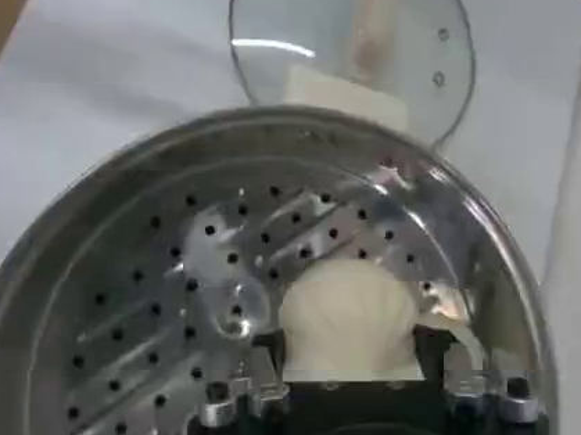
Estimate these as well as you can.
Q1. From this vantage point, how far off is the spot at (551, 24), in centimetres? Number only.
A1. 55.9

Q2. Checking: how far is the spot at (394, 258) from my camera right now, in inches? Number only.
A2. 12.3

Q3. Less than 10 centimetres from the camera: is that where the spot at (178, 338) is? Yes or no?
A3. No

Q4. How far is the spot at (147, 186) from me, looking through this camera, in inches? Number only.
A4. 11.1

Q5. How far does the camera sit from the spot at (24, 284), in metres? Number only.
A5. 0.214

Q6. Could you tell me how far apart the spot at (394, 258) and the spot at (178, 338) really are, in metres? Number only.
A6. 0.151

